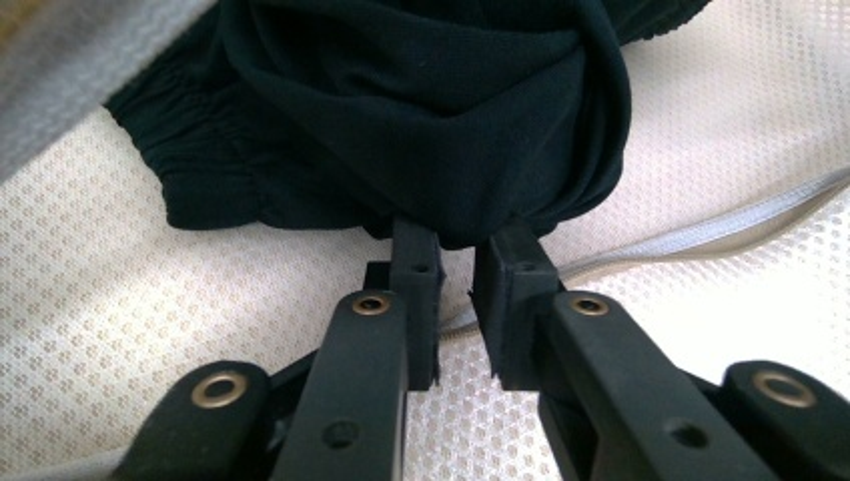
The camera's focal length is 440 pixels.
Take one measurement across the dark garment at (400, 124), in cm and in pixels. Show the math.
True size ≈ 11.8 cm
Edges: (123, 124), (626, 124)
Apparent size = 626 − 123 = 503 px
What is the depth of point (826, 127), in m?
0.172
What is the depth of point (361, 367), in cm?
5.8
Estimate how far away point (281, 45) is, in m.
0.083
